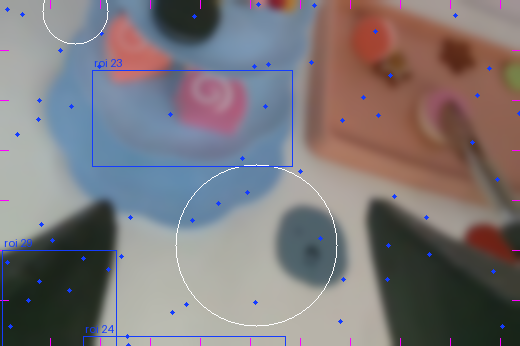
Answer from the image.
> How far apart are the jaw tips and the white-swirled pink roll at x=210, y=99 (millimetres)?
260
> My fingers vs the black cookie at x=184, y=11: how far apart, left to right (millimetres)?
left 40
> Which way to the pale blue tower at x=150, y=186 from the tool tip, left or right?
left
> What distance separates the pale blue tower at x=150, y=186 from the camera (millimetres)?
495
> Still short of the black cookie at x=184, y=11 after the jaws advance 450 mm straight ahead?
nope
